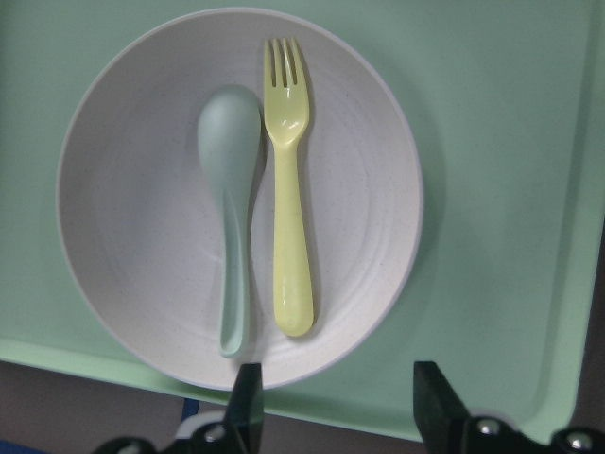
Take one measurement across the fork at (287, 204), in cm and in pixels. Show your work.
Actual size: about 15.8 cm
Edge pixels: (284, 38), (291, 335)
Size in the image = sqrt((291 - 284)^2 + (335 - 38)^2) = 297 px
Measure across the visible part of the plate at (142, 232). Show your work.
Actual size: about 19.6 cm
Edge pixels: (57, 205), (422, 190)
Size in the image = sqrt((422 - 57)^2 + (205 - 190)^2) = 365 px
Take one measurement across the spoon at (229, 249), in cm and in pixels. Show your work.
Actual size: about 14.9 cm
Edge pixels: (229, 85), (229, 357)
Size in the image = 357 - 85 = 272 px
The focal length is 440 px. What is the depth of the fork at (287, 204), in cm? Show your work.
Distance = focal length * actual size / size in the image = 440 * 15.8 / 297 = 23.4 cm
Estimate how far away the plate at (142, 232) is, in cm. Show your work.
Distance = focal length * actual size / size in the image = 440 * 19.6 / 365 = 23.6 cm
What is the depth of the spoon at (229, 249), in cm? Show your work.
Distance = focal length * actual size / size in the image = 440 * 14.9 / 272 = 24.1 cm
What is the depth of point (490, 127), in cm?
23.4
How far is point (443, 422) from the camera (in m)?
0.12
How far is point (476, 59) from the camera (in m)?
0.23
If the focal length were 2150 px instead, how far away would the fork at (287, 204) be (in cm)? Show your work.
Distance = focal length * actual size / size in the image = 2150 * 15.8 / 297 = 114.4 cm
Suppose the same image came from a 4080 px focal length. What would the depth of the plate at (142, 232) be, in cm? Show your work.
Distance = focal length * actual size / size in the image = 4080 * 19.6 / 365 = 219.1 cm
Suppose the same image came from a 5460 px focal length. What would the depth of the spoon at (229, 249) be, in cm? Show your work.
Distance = focal length * actual size / size in the image = 5460 * 14.9 / 272 = 299.1 cm
